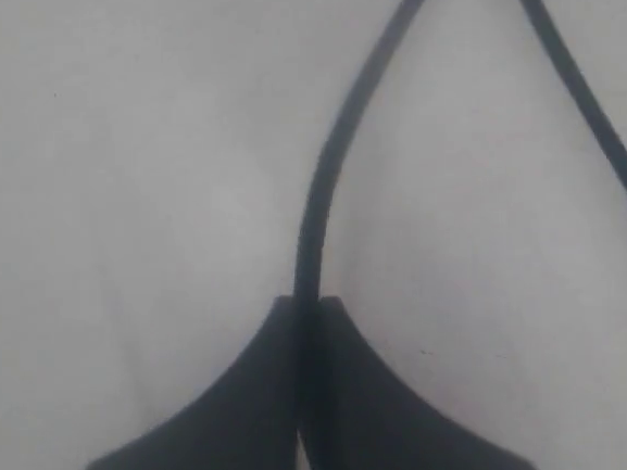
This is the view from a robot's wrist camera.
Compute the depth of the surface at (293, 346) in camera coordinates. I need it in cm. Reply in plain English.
The camera is 9.5 centimetres from the surface at (293, 346).
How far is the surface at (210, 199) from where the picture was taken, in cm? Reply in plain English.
Depth: 21.2 centimetres.
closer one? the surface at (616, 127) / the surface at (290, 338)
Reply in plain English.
That's the surface at (290, 338).
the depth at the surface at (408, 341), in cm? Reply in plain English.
20.1 centimetres.
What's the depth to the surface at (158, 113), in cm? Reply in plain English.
The camera is 21.8 centimetres from the surface at (158, 113).
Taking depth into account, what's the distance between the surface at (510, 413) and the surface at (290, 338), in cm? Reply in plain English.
Best guess: 13.2 centimetres.
